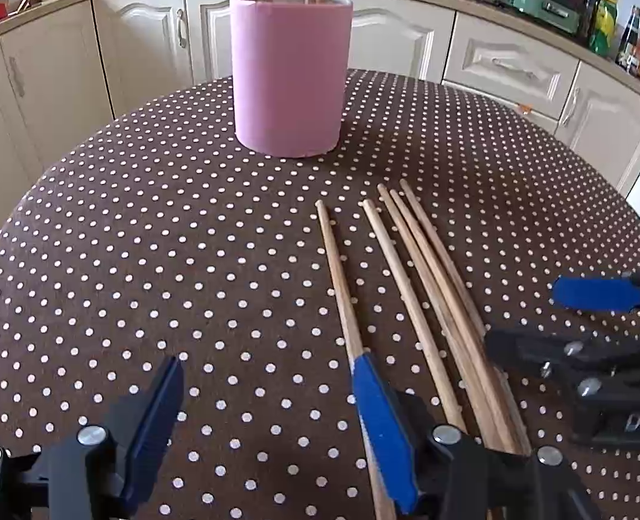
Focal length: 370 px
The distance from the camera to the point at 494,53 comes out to 33.9 inches.
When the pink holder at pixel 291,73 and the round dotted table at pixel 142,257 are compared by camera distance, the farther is the pink holder.
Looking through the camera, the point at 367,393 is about 4.2 inches away.
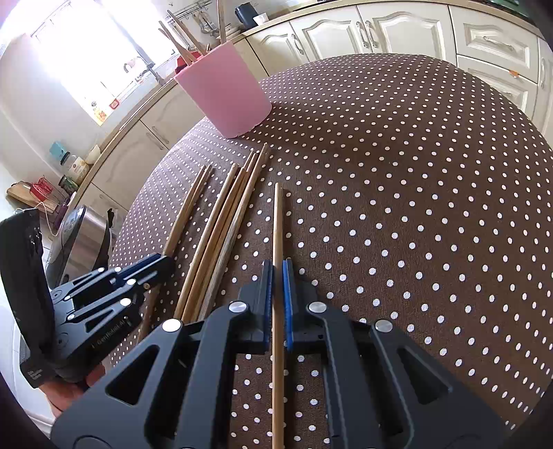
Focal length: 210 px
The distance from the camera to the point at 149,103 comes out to 34.0 inches.
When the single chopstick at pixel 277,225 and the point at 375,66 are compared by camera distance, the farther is the point at 375,66.
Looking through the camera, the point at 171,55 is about 49.2 inches away.
